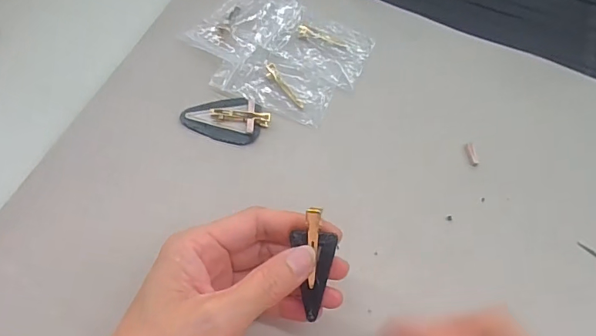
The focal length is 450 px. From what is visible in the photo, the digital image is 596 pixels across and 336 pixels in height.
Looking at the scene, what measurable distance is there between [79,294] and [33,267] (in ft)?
0.11

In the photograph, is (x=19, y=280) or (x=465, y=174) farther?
(x=465, y=174)

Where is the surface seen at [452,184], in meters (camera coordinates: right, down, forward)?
(0.113, 0.012, 0.329)

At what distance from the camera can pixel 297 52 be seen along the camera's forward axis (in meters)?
0.37

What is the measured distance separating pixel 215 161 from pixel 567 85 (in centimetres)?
28.4

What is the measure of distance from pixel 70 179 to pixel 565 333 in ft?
1.12

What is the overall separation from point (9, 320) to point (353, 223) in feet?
0.72

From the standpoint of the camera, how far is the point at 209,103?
0.34 meters

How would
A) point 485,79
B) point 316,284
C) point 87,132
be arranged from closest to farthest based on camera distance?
point 316,284, point 87,132, point 485,79

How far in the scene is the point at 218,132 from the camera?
33.3cm

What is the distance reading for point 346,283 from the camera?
0.944 feet

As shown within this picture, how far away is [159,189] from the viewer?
311mm

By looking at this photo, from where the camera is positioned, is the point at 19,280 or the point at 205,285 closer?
the point at 205,285

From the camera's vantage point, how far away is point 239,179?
31.8 cm

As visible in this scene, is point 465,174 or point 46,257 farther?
point 465,174

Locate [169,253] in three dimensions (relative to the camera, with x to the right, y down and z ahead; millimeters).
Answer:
(-64, 42, 224)

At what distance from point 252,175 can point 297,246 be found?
91 mm

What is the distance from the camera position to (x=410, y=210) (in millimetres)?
317

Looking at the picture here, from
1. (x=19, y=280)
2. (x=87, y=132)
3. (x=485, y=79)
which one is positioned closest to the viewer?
(x=19, y=280)

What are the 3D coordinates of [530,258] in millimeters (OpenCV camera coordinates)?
(162, 63, 313)

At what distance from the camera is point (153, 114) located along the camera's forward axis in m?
0.34

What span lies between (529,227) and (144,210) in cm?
27.0

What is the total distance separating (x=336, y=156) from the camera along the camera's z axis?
1.093 ft
